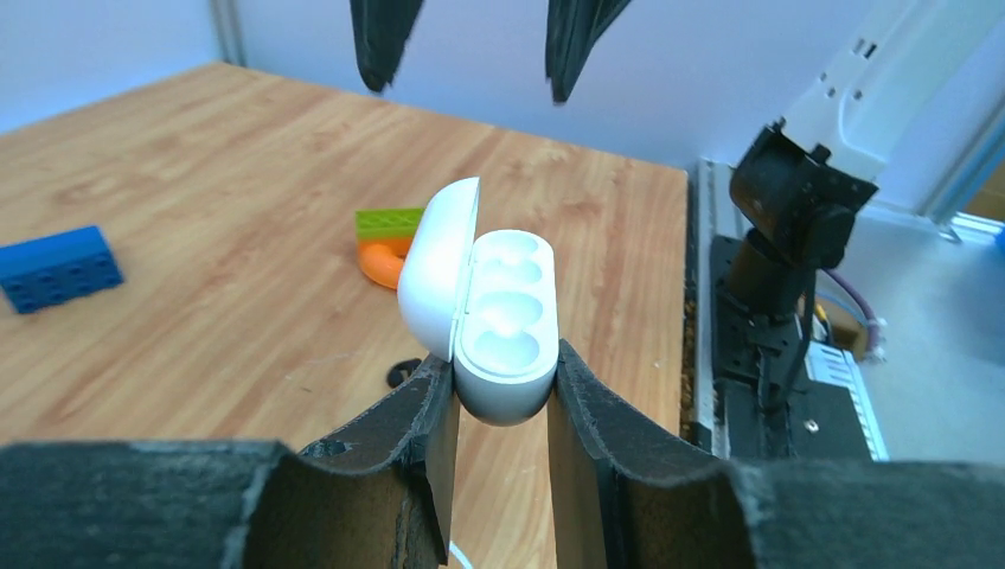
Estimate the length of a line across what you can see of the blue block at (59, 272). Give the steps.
Physical span ≈ 4.8 cm
Edge pixels: (51, 236), (66, 301)
Apparent span = √((66 - 51)² + (301 - 236)²) = 67 px
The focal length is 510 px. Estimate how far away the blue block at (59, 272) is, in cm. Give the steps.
Distance = focal length · physical span / apparent span = 510 · 4.8 / 67 = 36.5 cm
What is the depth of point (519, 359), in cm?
11.0
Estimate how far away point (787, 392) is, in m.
0.368
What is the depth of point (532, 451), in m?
0.317
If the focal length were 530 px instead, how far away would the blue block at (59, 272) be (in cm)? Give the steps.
Distance = focal length · physical span / apparent span = 530 · 4.8 / 67 = 38.0 cm
